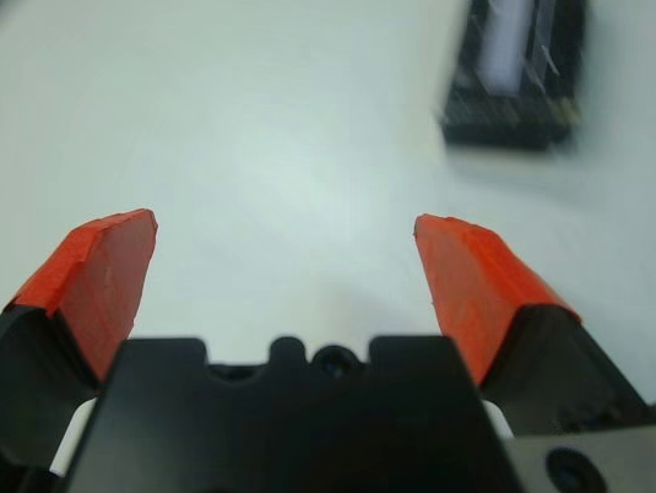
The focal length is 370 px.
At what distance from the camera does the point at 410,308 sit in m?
0.165

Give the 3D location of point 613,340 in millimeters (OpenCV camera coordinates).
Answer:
(104, 34, 145)

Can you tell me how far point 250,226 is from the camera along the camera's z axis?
0.201m

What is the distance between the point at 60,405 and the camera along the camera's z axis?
0.073 metres

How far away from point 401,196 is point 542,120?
64mm

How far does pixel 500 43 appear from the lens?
0.179 meters

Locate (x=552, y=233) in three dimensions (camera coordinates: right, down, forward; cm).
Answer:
(9.3, -0.5, 16.5)

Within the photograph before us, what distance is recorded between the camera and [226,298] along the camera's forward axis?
0.610 feet

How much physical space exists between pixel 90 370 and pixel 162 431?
0.047 m

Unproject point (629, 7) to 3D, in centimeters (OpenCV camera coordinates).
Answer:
(15.2, -12.1, 19.9)

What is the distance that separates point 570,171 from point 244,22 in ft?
0.769

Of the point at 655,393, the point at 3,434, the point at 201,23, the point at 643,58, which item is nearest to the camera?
the point at 3,434

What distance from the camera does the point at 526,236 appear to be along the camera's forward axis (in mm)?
166

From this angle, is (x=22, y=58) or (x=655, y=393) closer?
(x=655, y=393)

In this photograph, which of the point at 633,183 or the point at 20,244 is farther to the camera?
the point at 20,244

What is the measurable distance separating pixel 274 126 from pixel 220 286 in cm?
10.3

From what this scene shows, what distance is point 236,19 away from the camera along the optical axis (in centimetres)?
27.5

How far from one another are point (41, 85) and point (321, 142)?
0.960 ft

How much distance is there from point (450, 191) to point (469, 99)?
0.133 feet

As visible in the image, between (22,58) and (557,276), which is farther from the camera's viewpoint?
(22,58)

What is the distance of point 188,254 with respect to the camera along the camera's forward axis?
0.202m

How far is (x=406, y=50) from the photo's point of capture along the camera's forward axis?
0.729 feet

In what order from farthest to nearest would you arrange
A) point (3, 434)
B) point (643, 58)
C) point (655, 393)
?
point (643, 58) → point (655, 393) → point (3, 434)
